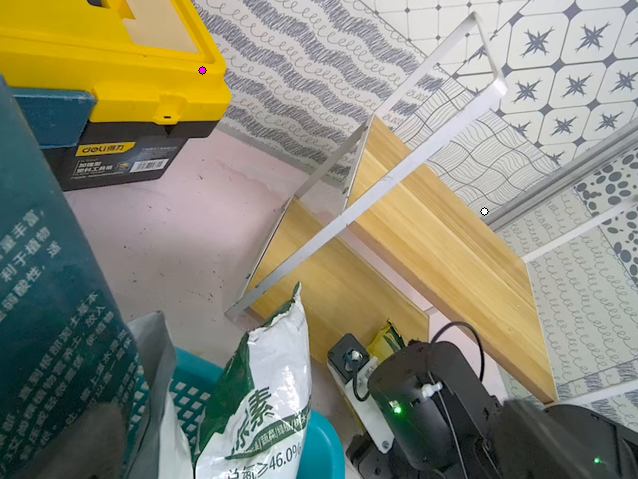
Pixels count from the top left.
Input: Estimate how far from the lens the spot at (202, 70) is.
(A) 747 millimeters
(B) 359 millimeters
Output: B
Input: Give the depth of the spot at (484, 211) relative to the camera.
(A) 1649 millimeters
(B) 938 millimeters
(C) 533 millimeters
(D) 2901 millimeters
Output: B
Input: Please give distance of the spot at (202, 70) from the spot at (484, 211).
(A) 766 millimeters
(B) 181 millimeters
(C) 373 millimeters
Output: A
